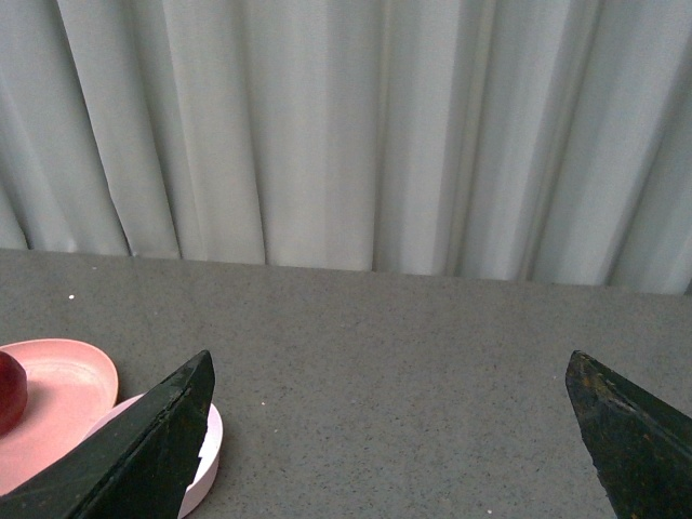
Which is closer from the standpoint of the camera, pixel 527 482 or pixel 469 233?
pixel 527 482

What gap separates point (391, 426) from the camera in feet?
1.43

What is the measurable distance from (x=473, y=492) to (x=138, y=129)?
60.2cm

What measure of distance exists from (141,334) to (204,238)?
0.624 ft

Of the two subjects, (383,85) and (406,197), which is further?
(406,197)

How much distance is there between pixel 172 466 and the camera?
3.20 inches

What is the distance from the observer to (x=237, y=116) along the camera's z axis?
0.58 meters

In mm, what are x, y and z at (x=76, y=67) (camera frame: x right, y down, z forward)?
(-348, -254, 549)

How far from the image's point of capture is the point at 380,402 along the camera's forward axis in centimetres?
46.3

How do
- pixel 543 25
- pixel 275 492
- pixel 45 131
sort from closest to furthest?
1. pixel 275 492
2. pixel 543 25
3. pixel 45 131

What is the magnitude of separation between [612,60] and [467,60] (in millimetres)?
187

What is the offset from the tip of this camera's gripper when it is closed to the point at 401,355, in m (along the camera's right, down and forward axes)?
(0.059, 0.088, 0.425)

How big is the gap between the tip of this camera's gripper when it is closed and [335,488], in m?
0.33

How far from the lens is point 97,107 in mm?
566

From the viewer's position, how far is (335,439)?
0.42m

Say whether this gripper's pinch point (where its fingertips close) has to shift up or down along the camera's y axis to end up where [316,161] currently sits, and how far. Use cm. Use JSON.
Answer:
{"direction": "up", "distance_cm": 16.7}

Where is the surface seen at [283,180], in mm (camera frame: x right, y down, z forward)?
(-92, -124, 631)

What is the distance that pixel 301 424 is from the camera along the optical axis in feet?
1.44

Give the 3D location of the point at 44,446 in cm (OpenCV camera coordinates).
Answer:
(-29.2, 17.6, 41.3)

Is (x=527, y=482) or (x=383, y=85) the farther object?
(x=383, y=85)

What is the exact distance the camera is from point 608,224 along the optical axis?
63.5 centimetres

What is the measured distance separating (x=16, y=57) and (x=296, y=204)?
40.3 centimetres

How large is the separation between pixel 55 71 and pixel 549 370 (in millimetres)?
733

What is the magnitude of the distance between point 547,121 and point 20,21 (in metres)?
0.68

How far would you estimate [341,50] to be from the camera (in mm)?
522

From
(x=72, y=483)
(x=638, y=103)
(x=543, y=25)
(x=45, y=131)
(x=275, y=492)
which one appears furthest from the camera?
(x=45, y=131)

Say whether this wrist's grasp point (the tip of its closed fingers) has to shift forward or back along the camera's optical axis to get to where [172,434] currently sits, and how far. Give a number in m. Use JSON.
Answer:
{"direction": "back", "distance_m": 0.020}
